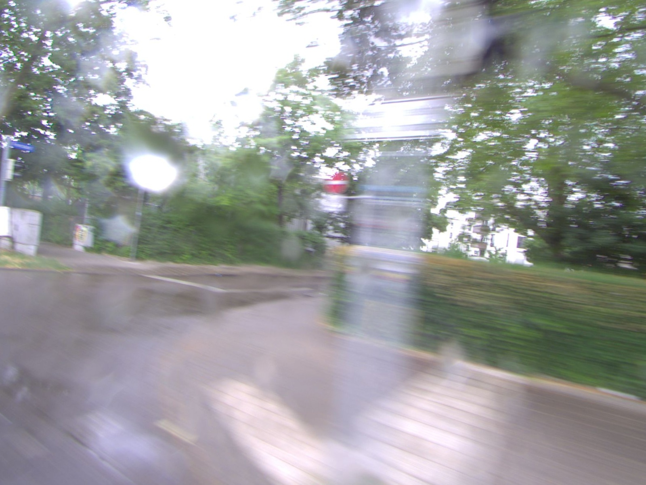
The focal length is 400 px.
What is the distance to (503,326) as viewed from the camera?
5693 millimetres

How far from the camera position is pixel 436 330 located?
20.4ft

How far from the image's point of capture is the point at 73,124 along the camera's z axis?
2216 centimetres

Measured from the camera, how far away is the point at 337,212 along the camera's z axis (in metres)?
10.5

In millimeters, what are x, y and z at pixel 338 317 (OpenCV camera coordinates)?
(299, 1405, 7678)

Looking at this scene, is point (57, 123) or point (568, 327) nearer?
point (568, 327)

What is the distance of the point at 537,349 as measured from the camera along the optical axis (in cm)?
548

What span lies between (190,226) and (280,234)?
18.3 feet

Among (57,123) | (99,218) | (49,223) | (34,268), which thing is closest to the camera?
(34,268)

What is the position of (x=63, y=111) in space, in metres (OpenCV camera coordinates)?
(-12.98, -6.27, 20.64)

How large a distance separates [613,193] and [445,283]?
17190 mm

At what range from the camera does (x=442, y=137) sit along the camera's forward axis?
2182 millimetres

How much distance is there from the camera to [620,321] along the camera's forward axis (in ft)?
16.4

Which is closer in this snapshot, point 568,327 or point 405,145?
point 405,145

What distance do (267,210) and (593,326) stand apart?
1965 cm

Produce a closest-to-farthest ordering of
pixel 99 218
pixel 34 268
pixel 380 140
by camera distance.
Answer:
pixel 380 140 → pixel 34 268 → pixel 99 218

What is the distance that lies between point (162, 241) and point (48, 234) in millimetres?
6646

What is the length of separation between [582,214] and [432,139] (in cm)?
1914

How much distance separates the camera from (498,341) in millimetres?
5703

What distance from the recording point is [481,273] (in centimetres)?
587

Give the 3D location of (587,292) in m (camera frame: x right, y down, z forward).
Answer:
(3.52, 0.64, 5.16)

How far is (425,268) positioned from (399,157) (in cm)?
425

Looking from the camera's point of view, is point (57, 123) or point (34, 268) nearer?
point (34, 268)
